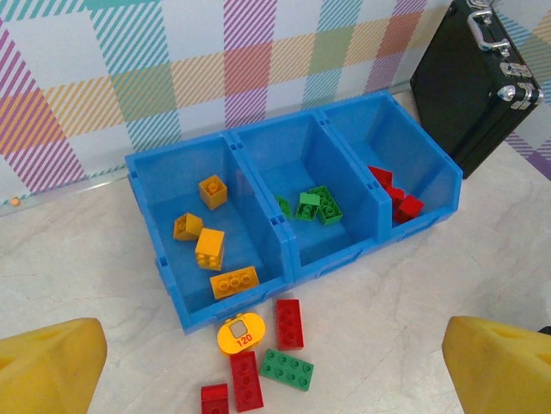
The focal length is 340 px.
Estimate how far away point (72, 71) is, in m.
0.443
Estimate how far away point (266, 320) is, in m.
0.469
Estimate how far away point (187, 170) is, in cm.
52.5
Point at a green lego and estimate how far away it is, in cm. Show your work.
Pixel: (280, 366)
Endpoints: (264, 361), (311, 379)
Size in the image = sqrt((311 - 264)^2 + (379 - 361)^2) = 50 px
Actual size: about 6.3 cm
Depth = focal length * actual size / size in the image = 340 * 6.3 / 50 = 42.8 cm
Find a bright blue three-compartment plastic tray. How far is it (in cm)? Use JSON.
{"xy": [286, 155], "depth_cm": 60.8}
